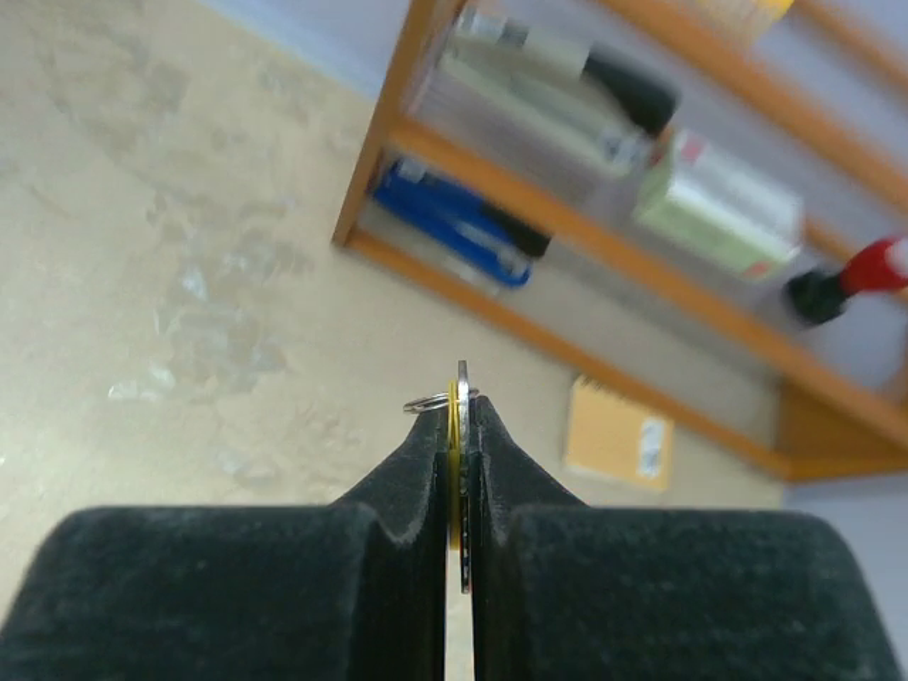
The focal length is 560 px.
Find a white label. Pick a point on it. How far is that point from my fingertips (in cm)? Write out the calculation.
Where the fingertips would meet: pixel (459, 407), depth ~ 15.0 cm
White label: pixel (654, 426), depth ~ 51.1 cm
Forward = object depth - fingertip depth = 51.1 - 15.0 = 36.1 cm
Right of the fingertips ~ 17.7 cm
Down from the fingertips ~ 5.6 cm
Distance = sqrt(forward**2 + right**2 + down**2) = sqrt(36.1**2 + 17.7**2 + 5.6**2) = 40.6 cm
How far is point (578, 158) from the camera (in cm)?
37.7
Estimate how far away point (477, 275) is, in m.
0.495
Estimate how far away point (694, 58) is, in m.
0.226
